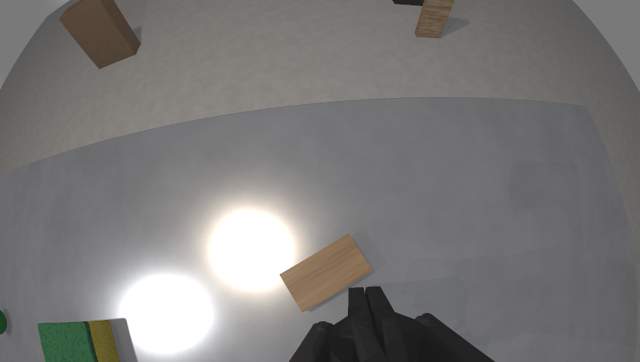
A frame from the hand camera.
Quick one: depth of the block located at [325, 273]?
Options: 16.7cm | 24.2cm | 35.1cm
16.7cm
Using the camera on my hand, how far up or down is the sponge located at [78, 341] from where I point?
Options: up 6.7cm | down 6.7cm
down 6.7cm
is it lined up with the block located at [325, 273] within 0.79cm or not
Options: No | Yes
No
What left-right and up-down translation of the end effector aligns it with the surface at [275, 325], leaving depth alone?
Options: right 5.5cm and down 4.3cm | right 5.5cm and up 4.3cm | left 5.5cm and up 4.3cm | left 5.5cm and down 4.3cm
left 5.5cm and down 4.3cm
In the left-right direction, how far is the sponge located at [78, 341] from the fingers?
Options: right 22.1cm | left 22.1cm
left 22.1cm
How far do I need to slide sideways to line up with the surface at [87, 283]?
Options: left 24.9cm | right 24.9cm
left 24.9cm
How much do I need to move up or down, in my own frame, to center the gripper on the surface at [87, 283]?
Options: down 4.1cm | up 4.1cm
down 4.1cm
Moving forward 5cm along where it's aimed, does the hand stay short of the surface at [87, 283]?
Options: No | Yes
No
